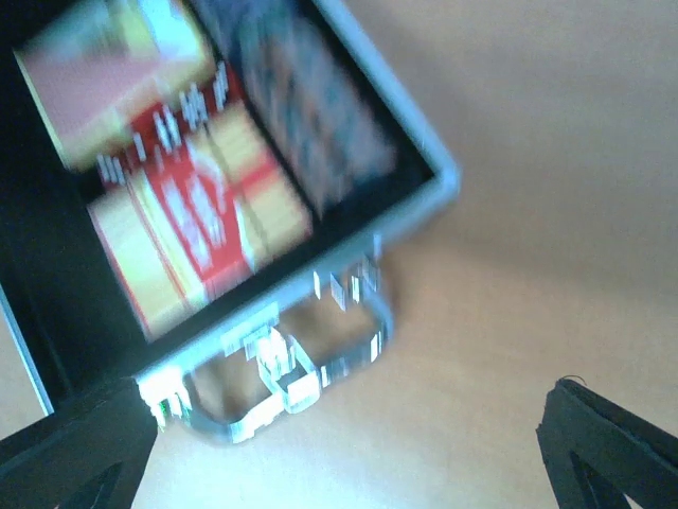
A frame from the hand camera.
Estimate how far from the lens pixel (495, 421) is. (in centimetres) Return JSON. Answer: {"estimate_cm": 17.4}
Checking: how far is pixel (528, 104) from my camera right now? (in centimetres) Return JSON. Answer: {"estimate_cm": 18.3}
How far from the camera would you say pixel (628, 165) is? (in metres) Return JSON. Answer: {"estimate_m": 0.173}
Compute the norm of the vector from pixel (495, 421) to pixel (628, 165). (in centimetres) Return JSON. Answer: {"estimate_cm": 12.1}
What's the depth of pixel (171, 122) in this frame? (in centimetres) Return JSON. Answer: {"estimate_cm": 18.9}
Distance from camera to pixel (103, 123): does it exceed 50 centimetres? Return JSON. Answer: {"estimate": false}
